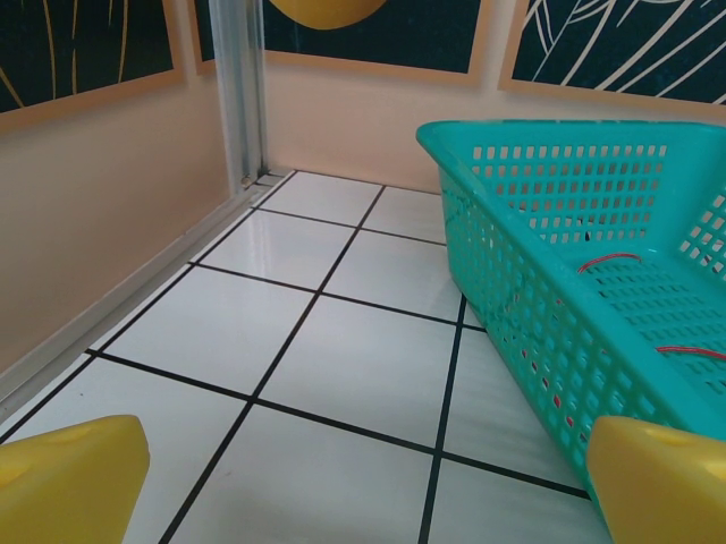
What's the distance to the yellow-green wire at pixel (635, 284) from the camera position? no yellow-green wire in this image
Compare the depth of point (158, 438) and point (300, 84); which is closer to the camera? point (158, 438)
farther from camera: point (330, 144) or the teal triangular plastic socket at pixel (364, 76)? can't see any teal triangular plastic socket
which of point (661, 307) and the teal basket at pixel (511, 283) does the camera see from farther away point (661, 307)
